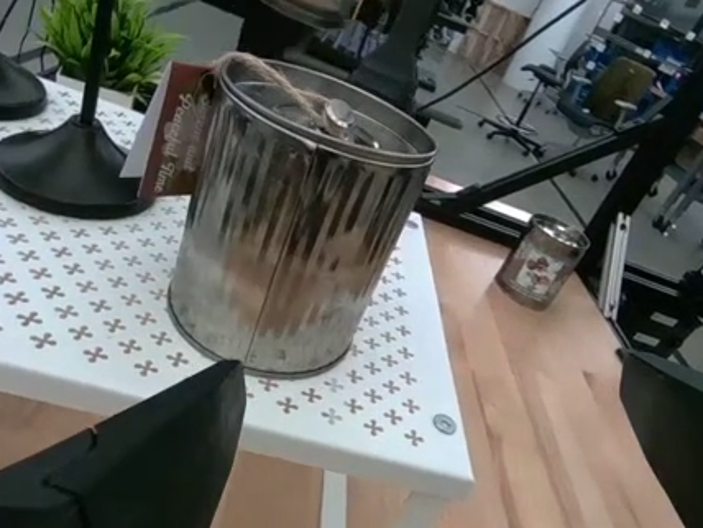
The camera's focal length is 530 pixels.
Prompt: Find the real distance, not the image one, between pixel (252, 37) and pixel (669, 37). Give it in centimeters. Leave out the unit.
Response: 441.3

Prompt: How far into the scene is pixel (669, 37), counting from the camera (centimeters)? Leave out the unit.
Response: 414.8

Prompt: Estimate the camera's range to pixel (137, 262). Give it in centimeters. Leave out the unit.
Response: 22.2

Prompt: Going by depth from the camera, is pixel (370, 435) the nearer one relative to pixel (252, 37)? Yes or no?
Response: yes

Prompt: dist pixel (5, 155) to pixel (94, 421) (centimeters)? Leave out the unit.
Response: 15.5

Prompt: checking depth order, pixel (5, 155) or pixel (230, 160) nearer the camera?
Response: pixel (230, 160)

